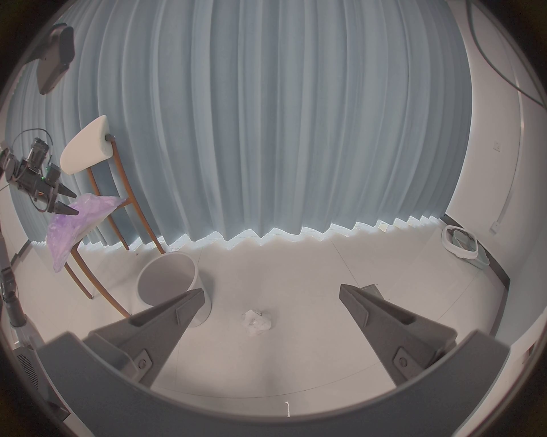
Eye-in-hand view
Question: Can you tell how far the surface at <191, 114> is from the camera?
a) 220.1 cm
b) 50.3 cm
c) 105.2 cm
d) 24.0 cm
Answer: b) 50.3 cm

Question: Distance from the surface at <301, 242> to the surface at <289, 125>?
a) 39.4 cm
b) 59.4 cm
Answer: b) 59.4 cm

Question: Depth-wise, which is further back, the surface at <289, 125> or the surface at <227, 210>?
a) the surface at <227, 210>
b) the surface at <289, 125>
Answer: a) the surface at <227, 210>

